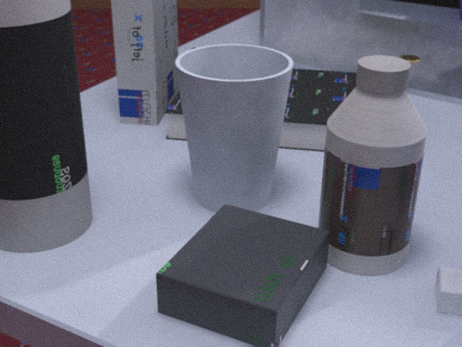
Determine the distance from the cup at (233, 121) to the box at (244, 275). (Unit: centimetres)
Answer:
11.4 cm or so.
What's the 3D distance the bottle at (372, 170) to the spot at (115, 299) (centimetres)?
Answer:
About 16.9 cm.
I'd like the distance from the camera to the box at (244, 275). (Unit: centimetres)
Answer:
About 36.3 cm from the camera.
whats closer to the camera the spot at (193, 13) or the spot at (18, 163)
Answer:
The spot at (18, 163), by the look of it.
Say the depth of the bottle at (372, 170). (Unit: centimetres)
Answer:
Around 37.8 cm.
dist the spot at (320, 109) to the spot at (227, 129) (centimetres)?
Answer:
About 17.5 cm.
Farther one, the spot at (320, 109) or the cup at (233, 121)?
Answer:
That would be the spot at (320, 109).
